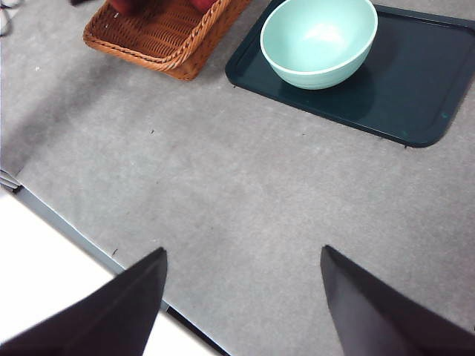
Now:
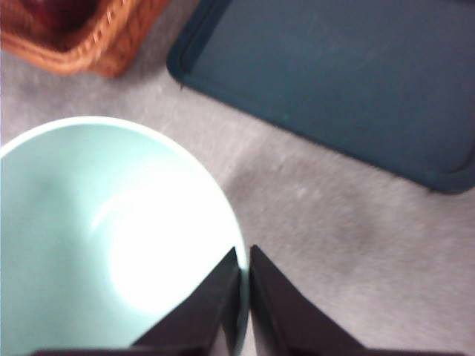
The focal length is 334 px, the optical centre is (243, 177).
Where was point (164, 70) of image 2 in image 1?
[223, 74]
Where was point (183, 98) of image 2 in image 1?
[235, 92]
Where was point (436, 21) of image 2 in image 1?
[414, 39]
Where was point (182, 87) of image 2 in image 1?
[234, 86]
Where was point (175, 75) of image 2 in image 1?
[231, 77]
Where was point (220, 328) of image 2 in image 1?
on the gripper
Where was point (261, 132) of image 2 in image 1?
[289, 113]
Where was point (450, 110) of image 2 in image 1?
[421, 95]
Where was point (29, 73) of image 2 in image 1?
[125, 79]
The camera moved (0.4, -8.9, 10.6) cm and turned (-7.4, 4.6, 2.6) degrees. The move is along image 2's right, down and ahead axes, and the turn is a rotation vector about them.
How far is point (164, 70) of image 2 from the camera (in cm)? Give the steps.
Match in image 1: (223, 74)
Lens distortion: small
Corrected for the turn = (223, 74) rotated by (7.4, -4.6, -2.6) degrees = (188, 25)
Shift in y = 25 - 70 = -45 px
Pixels from centre = 25 - 177 = -152 px
Depth = (focal length * move down - pixels from centre * move ahead) / shift = (334 * (-8.9) - (-152) * 10.6) / (-45) = (-2972.6 - (-1611.2)) / (-45) = -1361.4 / (-45) = 30.3 cm
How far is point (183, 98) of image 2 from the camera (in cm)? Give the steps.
Match in image 1: (235, 92)
Lens distortion: small
Corrected for the turn = (235, 92) rotated by (7.4, -4.6, -2.6) degrees = (202, 45)
Shift in y = 45 - 98 = -53 px
Pixels from centre = 45 - 177 = -132 px
Depth = (focal length * move down - pixels from centre * move ahead) / shift = (334 * (-8.9) - (-132) * 10.6) / (-53) = (-2972.6 - (-1399.2)) / (-53) = -1573.4 / (-53) = 29.7 cm
